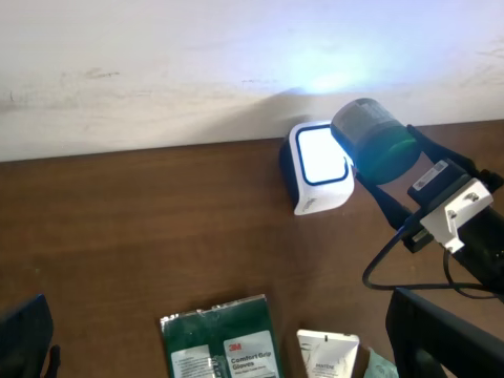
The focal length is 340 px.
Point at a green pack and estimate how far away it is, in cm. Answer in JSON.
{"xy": [218, 339], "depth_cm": 43.7}
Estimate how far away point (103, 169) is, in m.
0.534
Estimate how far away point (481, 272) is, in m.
0.313
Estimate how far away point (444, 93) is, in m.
0.552
